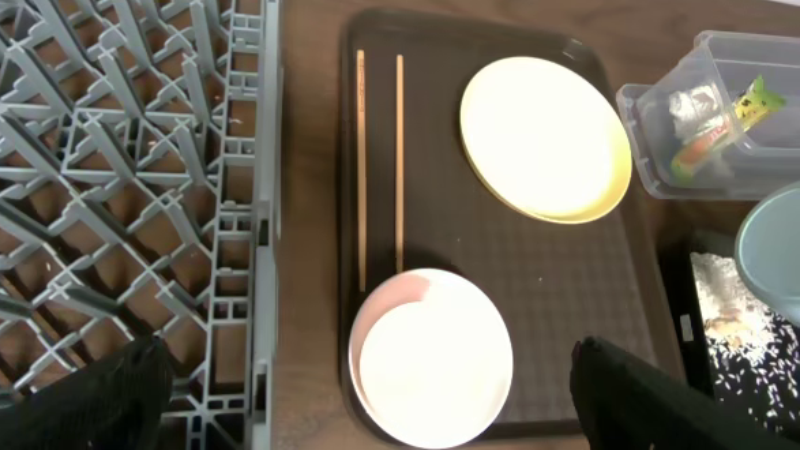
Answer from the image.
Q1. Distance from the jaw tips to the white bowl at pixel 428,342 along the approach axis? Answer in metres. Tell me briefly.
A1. 0.197 m along the approach axis.

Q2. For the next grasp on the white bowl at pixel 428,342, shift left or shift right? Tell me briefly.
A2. Right, judging by the image.

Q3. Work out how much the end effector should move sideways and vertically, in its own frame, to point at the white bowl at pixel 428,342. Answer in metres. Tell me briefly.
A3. Shift 0.049 m to the right and 0.180 m down.

